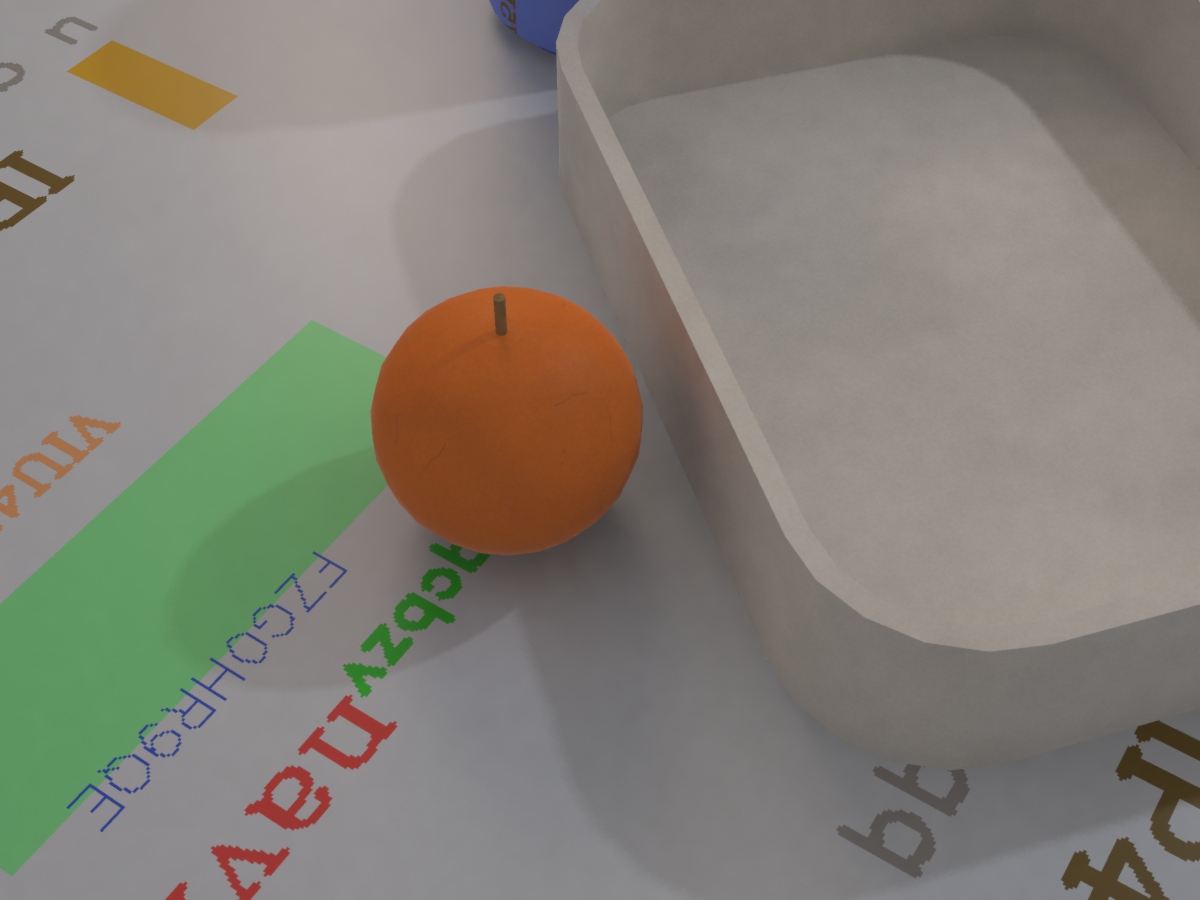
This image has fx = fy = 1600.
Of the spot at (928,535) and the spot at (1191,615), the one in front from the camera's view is the spot at (1191,615).
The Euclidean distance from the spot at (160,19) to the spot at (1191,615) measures 36.9cm.
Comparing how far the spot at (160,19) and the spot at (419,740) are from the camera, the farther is the spot at (160,19).
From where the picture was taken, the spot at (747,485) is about 33.9cm away.
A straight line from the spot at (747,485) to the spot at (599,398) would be 3.7cm long.
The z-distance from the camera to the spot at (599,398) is 34.2cm.
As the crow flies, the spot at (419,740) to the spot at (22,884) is 8.4cm.
